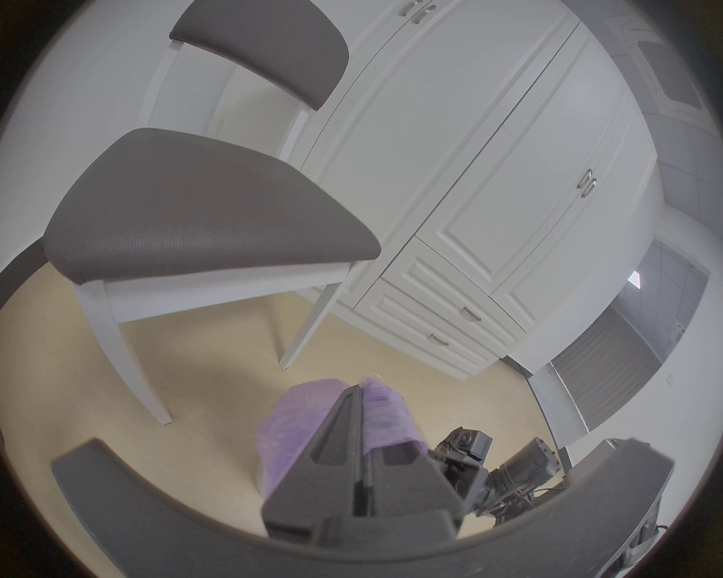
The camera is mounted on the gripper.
Operator: Please compute the straight-line distance between point (257,141) and point (358,240). Report lengths in cm. Roughly is fine.
Robot: roughly 54 cm
Operator: Point (528,353) is how far from the camera (cm)? Roughly is fine.
Robot: roughly 158 cm
Operator: Less than 40 cm from the camera: is that where point (447,353) is? (yes/no)
Robot: no
Operator: Which has more distance from the camera: point (507,141) or point (358,240)?
Robot: point (507,141)
Operator: how far away is point (447,353) from point (507,141)
Report lengths in cm. Roughly is fine.
Robot: roughly 87 cm
Operator: Depth to point (472,385), please. Report lengths in cm. Roughly is fine.
Robot: roughly 102 cm
